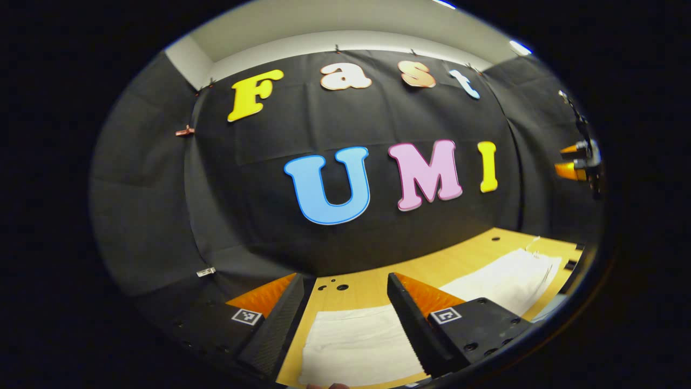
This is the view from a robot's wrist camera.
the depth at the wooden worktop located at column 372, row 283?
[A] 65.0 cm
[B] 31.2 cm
A
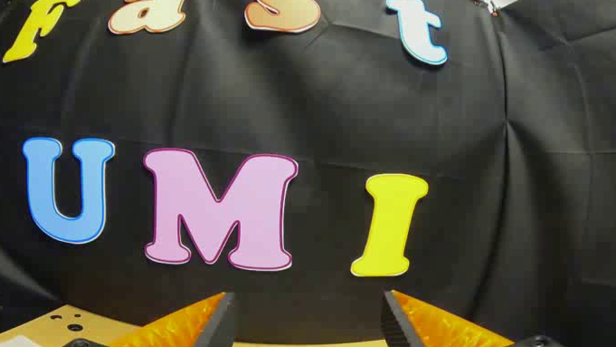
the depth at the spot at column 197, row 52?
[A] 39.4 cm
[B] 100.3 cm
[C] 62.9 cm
C
